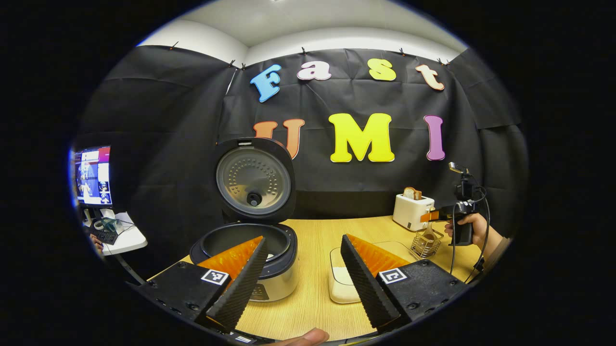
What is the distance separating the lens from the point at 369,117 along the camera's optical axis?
70.4 cm

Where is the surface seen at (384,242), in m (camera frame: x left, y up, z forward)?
(-0.289, -0.289, 0.463)

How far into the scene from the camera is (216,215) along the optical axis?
848mm

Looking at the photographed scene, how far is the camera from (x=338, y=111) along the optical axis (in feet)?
2.457

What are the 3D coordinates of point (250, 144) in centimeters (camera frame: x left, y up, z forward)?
(12.3, 7.4, 31.0)

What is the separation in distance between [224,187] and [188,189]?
0.589 meters

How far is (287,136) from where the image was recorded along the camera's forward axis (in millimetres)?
828

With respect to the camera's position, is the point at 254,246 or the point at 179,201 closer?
the point at 254,246

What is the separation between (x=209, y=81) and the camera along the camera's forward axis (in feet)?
2.347

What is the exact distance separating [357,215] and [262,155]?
67.3 centimetres

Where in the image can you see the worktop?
(313, 298)

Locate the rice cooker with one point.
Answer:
[280,282]

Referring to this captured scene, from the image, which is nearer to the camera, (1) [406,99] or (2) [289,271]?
(2) [289,271]

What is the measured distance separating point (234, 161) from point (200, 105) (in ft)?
2.661

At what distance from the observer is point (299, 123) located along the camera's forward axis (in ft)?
2.658

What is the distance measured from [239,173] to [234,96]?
0.895 m

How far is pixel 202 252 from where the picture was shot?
19.5 centimetres

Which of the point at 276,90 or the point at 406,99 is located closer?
the point at 406,99

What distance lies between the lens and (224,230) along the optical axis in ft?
1.000
